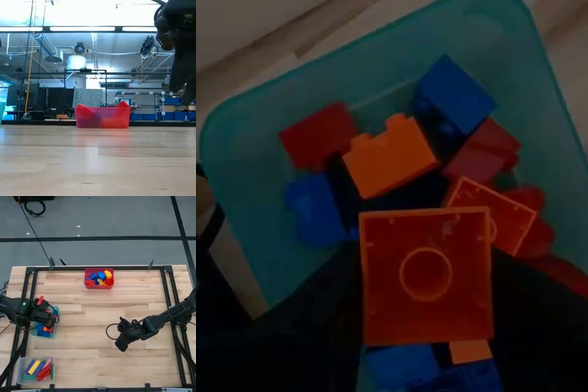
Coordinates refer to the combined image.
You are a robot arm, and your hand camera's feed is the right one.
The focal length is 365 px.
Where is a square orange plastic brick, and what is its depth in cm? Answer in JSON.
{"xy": [424, 275], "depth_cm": 9.0}
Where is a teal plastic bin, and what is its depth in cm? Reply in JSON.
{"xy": [521, 56], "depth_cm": 15.0}
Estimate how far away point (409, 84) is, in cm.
18.4
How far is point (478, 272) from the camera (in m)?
0.091
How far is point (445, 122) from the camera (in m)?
0.160
